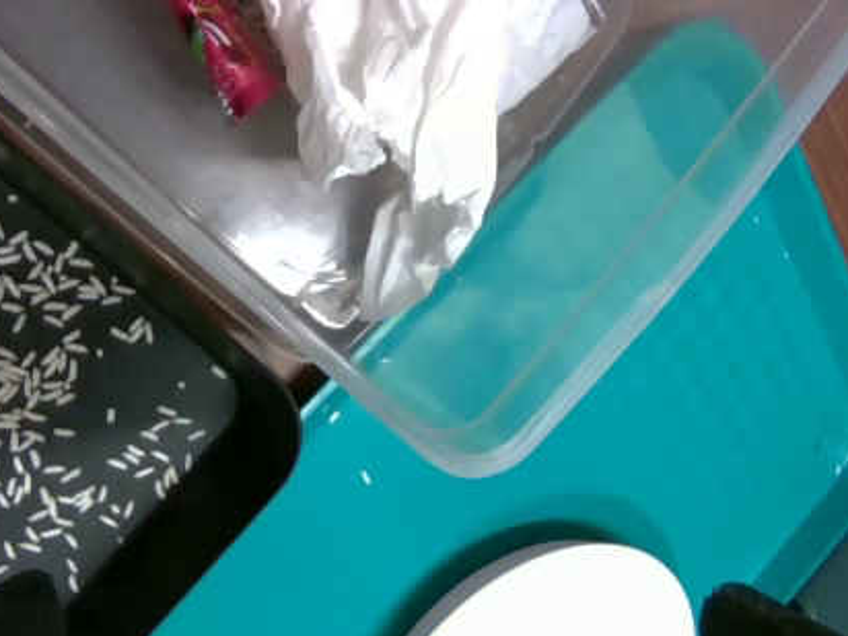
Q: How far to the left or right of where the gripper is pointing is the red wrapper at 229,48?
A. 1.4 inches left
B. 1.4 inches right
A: A.
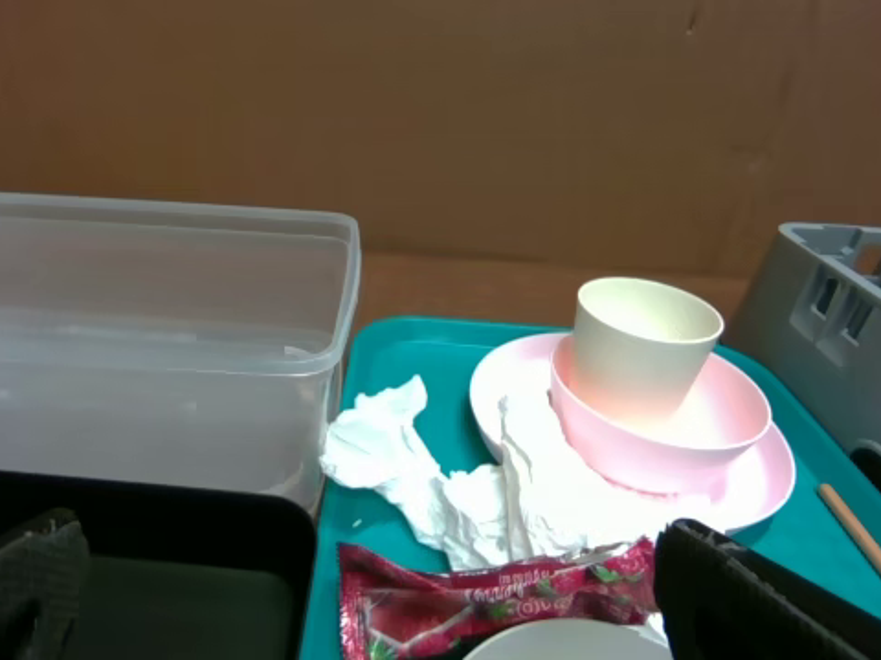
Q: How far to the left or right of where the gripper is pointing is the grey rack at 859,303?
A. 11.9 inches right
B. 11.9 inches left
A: A.
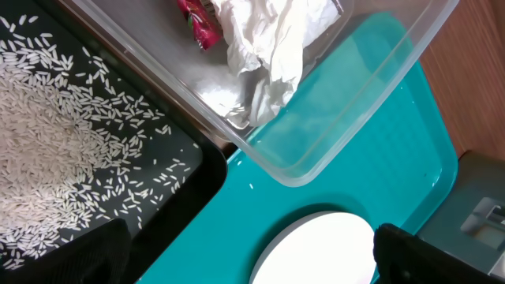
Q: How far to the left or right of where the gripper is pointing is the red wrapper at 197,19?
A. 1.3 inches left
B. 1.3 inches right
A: A.
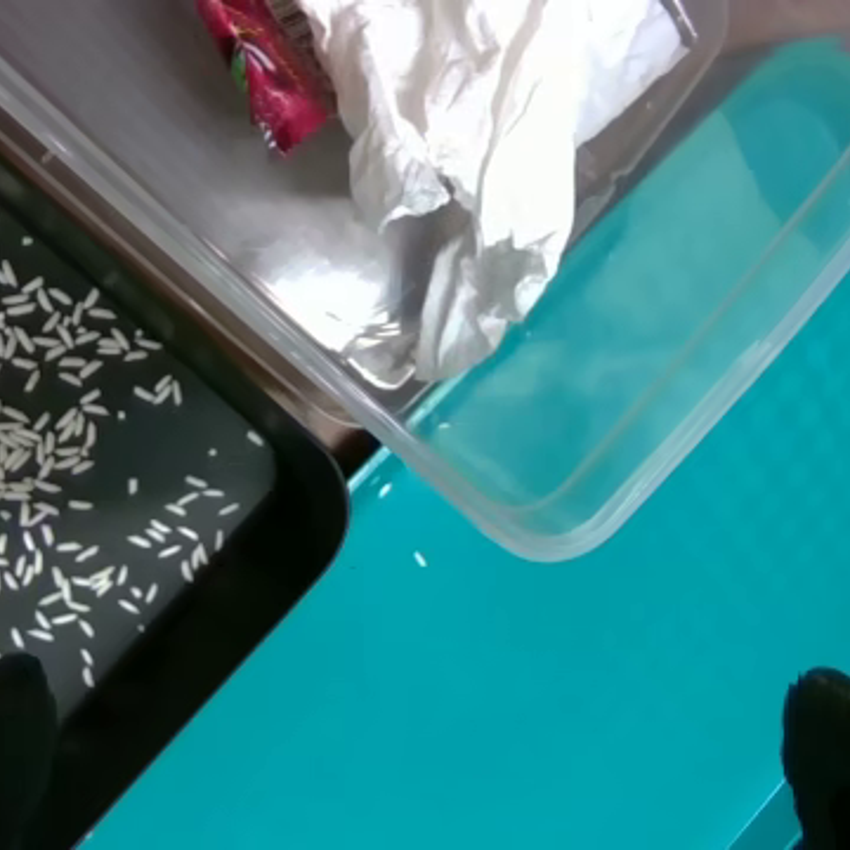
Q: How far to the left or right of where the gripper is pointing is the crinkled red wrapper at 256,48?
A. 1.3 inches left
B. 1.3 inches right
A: A.
